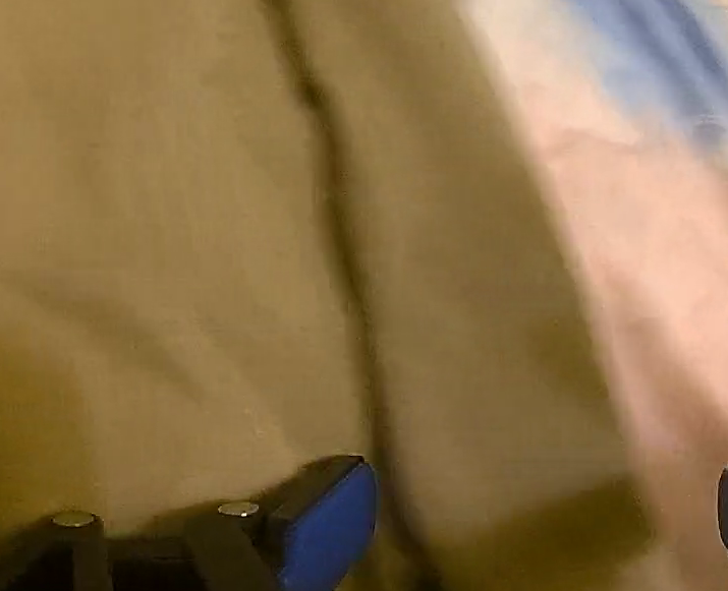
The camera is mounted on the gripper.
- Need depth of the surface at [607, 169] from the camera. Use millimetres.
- 245 millimetres.
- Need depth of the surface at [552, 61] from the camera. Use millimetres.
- 250 millimetres.
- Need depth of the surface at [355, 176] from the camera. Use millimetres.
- 147 millimetres.
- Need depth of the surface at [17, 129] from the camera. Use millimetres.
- 112 millimetres.
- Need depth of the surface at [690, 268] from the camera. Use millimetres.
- 252 millimetres.
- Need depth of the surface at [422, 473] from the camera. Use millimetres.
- 137 millimetres.
